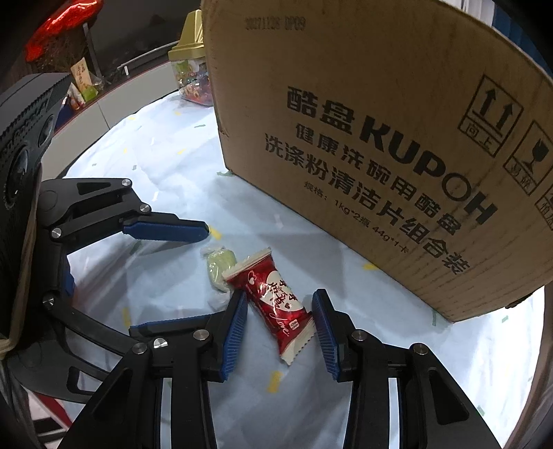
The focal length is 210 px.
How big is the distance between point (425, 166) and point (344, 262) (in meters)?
0.088

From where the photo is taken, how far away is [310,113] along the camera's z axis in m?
0.084

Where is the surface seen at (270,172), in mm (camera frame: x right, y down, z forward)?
(-6, -44, 141)

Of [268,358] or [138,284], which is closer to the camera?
[268,358]

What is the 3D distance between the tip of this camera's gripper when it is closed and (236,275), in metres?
0.031

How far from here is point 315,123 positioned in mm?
87

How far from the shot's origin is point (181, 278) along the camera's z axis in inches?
5.29

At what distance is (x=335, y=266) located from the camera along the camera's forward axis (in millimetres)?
139

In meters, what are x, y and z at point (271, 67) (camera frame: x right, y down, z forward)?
(-0.004, -0.078, 0.075)

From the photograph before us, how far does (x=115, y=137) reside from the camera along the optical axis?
9.32 inches

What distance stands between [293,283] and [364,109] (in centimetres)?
10.6

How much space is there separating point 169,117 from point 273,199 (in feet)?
0.766

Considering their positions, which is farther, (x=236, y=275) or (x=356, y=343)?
(x=236, y=275)

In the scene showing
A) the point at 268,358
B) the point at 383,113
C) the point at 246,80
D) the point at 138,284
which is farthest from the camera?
the point at 138,284

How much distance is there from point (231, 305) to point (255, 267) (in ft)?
0.096

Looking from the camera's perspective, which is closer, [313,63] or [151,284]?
[313,63]

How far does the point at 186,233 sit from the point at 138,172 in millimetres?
127

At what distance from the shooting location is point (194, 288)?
132mm

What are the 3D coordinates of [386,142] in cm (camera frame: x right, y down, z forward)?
(4.2, -3.8, 7.1)

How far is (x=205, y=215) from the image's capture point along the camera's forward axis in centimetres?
16.0

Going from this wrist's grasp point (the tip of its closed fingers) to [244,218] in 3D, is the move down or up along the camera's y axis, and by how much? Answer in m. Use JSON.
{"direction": "up", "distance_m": 0.051}

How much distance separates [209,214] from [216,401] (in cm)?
13.4

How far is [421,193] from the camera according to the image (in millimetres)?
75

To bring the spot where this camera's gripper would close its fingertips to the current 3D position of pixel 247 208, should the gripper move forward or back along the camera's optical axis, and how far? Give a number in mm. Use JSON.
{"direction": "forward", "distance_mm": 33}

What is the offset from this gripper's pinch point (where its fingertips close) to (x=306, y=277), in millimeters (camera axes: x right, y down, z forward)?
(16, -11, 7)

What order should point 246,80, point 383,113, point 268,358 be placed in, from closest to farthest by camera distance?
point 383,113
point 246,80
point 268,358

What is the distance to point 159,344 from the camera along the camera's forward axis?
67 millimetres
